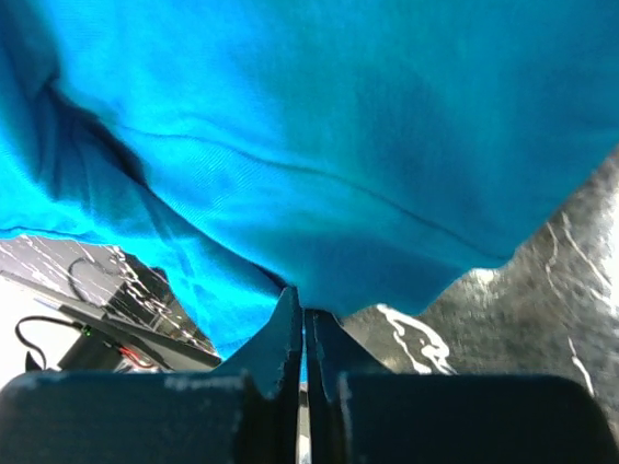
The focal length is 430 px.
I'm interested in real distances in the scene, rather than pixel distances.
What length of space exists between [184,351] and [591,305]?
15.28 inches

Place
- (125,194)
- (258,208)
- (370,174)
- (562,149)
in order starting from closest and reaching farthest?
(562,149), (370,174), (258,208), (125,194)

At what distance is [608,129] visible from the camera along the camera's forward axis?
0.063 meters

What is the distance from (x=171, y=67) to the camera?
0.094 m

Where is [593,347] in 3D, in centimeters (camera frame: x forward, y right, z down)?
(10.3, 6.9, 2.8)

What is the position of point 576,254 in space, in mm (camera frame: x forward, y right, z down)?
(83, 52, 4)

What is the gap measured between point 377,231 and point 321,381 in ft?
0.135

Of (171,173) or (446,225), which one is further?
(171,173)

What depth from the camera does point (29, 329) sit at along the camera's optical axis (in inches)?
30.22

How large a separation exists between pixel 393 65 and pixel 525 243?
46 mm

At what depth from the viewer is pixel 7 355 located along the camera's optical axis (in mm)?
743

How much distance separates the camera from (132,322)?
16.49 inches

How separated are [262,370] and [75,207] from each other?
0.097 meters

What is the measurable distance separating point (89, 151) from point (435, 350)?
13.1 cm

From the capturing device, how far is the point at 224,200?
12.1 cm

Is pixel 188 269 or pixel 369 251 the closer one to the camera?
pixel 369 251

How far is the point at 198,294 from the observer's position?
16.4 cm

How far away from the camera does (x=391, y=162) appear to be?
86 millimetres

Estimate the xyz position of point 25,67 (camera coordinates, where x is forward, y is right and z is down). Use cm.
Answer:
(10.8, -7.2, -4.2)

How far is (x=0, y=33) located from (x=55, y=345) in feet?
2.828

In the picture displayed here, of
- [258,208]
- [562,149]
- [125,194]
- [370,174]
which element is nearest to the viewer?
[562,149]

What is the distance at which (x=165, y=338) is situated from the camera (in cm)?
43.8

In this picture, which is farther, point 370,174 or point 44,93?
point 44,93
